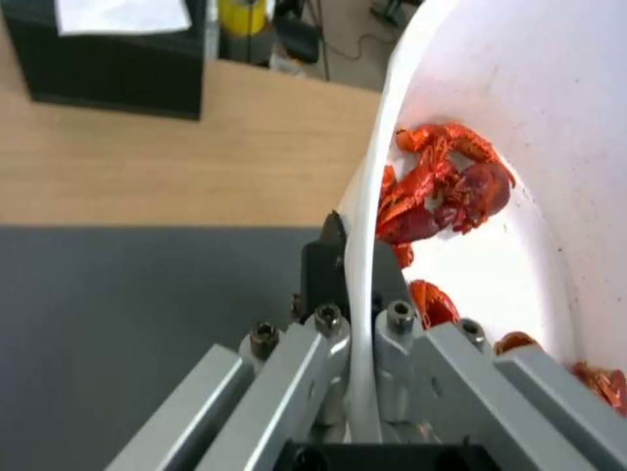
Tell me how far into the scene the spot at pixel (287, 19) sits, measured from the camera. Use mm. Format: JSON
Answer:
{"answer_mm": 1949}
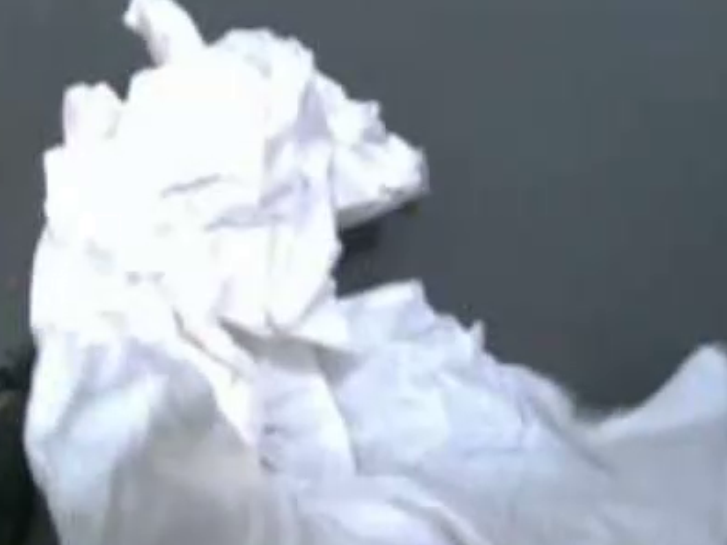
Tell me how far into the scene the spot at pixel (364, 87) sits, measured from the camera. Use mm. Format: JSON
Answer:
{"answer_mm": 155}
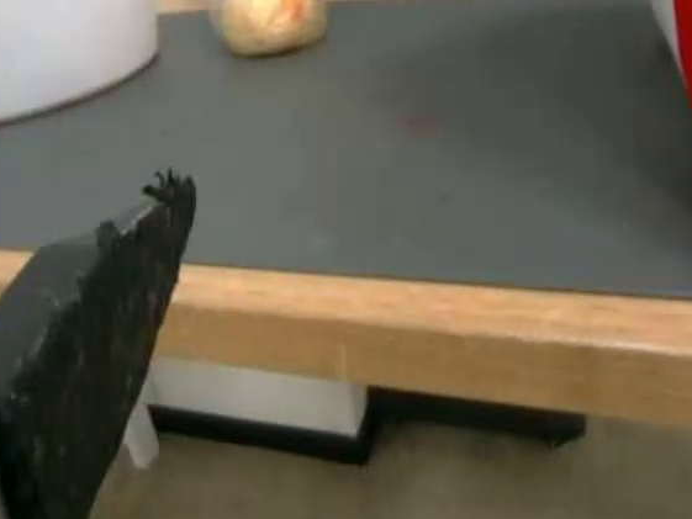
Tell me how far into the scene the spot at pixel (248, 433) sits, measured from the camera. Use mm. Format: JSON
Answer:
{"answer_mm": 1340}
